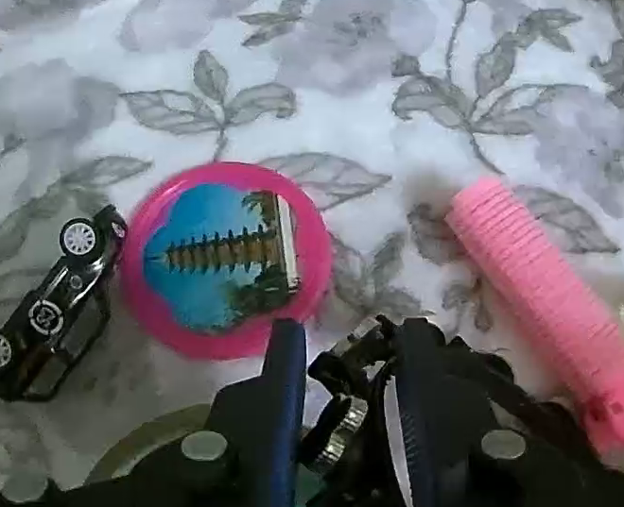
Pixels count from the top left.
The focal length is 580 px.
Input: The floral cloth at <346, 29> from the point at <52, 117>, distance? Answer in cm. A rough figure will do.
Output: 13 cm
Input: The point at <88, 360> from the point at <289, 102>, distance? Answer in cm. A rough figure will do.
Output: 12 cm
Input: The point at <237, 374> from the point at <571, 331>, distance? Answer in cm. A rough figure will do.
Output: 10 cm
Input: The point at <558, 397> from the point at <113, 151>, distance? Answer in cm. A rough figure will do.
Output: 18 cm
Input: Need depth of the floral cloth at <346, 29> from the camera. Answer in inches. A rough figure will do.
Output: 9 in
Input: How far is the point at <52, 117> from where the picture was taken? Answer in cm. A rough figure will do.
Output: 22 cm
